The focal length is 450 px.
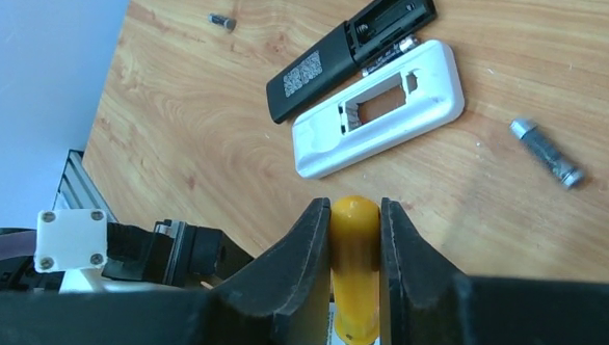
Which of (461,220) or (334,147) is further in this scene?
(334,147)

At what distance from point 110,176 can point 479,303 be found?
67.0 centimetres

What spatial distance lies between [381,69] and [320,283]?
0.20 metres

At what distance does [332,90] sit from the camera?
1.073 ft

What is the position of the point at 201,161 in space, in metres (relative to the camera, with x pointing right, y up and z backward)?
(-0.101, 0.011, -0.458)

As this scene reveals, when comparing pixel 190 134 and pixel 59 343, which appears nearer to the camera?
pixel 59 343

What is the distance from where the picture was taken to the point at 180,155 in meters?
0.49

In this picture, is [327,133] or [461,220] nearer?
[461,220]

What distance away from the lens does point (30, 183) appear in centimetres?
76.6

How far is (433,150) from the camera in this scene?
25.5 centimetres

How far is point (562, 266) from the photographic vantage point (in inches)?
7.65

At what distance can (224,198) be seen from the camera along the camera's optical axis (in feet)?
1.36

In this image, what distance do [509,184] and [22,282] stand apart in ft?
0.78

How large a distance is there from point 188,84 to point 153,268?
0.34 metres

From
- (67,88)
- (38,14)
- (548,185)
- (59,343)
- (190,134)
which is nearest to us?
(59,343)

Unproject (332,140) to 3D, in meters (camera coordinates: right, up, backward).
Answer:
(0.019, 0.021, -0.289)

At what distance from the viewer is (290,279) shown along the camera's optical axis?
0.08m

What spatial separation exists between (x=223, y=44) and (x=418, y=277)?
1.369 ft

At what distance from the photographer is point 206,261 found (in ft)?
0.67

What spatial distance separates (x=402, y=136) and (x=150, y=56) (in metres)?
0.45

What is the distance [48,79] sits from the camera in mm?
718

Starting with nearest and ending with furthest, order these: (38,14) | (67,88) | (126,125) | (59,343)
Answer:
(59,343), (126,125), (38,14), (67,88)

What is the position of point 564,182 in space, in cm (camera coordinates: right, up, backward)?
(12.1, -0.5, -19.5)
